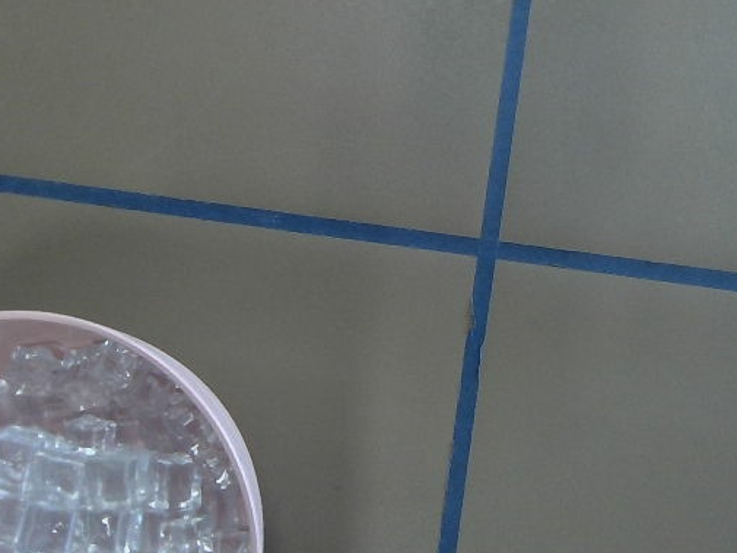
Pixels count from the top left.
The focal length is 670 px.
Calculate the distance from the spot at (118, 169) to the spot at (183, 148). Use m. Reply in plain English.

I get 0.038 meters.

What is the distance between the camera and the spot at (549, 388) in m? Reply in plain English.

0.363 meters.

is the camera less than 0.2 meters away from the spot at (183, 148)
(yes/no)

No.

the depth at the spot at (317, 416) in m? Reply in plain English.

It's 0.373 meters away.

